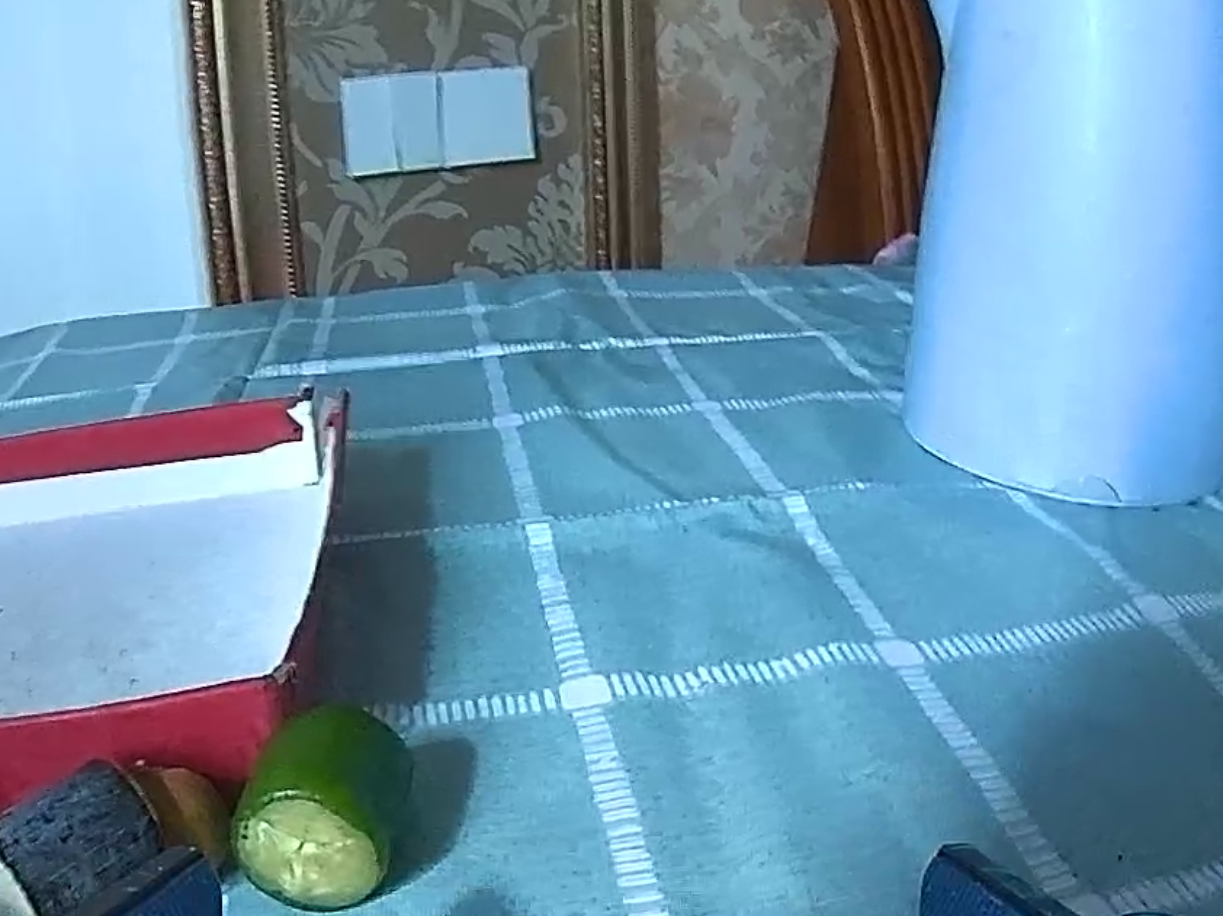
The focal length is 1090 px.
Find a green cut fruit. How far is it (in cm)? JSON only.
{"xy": [321, 813], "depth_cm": 20.1}
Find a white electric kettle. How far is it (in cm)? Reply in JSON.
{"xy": [1095, 296], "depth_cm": 35.0}
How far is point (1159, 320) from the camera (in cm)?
34.7
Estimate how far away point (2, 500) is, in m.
0.370
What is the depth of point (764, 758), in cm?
25.3
